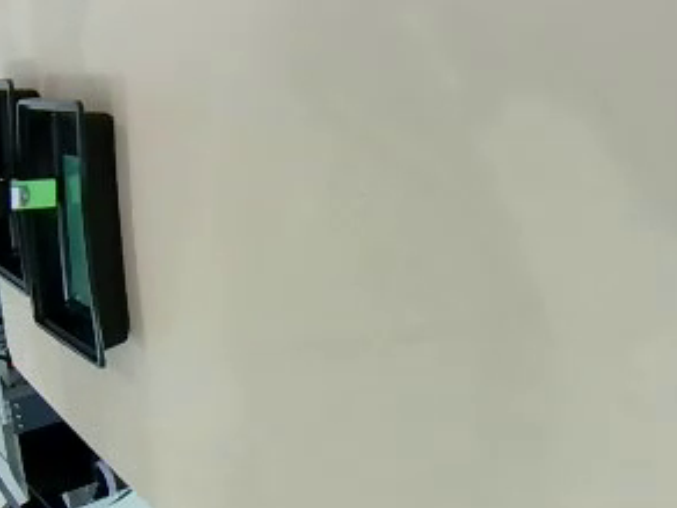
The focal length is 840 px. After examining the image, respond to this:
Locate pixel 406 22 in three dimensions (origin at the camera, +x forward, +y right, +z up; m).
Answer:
(0.321, 0.025, 0.092)

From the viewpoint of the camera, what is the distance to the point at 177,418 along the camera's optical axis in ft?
1.840

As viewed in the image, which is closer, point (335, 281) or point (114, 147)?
point (335, 281)

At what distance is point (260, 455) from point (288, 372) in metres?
0.073

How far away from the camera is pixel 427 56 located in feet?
1.034

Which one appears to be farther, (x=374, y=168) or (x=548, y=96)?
(x=374, y=168)

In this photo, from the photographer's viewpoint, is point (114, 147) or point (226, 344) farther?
point (114, 147)

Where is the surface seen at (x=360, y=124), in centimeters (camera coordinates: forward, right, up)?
(35.3, 0.9, 5.6)

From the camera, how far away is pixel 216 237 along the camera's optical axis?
0.469m

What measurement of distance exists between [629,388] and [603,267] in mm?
42

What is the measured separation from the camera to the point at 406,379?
35.5 cm

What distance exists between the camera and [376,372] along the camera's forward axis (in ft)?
1.221

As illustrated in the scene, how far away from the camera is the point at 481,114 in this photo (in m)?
0.298

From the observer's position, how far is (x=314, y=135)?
38.1 cm

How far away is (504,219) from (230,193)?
7.58 inches

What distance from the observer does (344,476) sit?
0.408 meters

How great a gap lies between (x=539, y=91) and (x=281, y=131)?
0.513 feet

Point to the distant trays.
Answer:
(75, 244)
